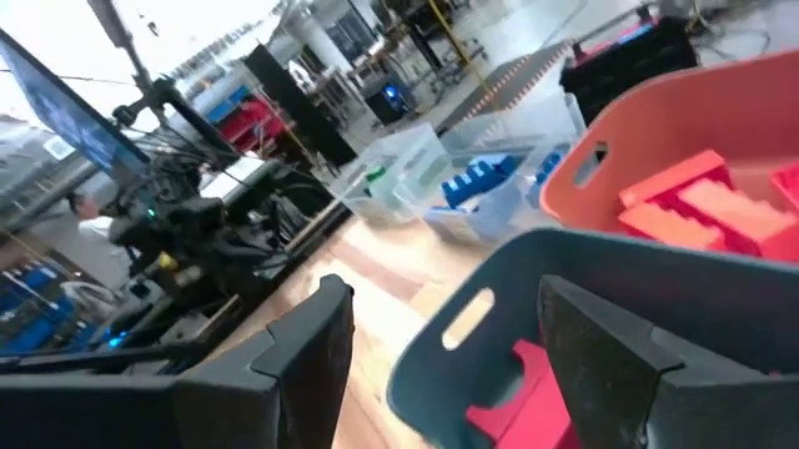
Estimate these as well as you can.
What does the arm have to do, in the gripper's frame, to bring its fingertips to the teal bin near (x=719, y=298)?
right: 12.5 centimetres, then down: 3.4 centimetres, then forward: 5.7 centimetres
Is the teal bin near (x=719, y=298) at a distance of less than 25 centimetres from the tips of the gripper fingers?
yes
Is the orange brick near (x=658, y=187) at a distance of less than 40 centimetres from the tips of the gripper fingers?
yes
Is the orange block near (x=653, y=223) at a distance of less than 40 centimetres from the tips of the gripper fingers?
yes
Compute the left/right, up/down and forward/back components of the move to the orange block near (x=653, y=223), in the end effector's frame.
right: 14.5 centimetres, then down: 3.1 centimetres, then forward: 14.4 centimetres
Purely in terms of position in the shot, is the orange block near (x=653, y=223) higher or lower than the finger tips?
higher
